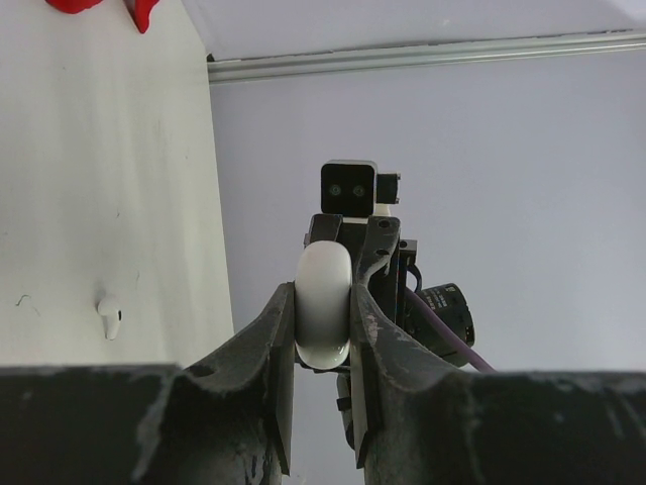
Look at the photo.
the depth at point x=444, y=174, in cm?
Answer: approx. 78.3 centimeters
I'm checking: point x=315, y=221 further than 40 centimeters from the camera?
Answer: no
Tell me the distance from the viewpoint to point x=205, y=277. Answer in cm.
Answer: approx. 55.1 centimeters
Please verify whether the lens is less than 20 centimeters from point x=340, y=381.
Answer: no
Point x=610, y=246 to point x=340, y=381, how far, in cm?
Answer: approx. 70.9 centimeters
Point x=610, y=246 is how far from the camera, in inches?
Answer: approx. 31.3 inches
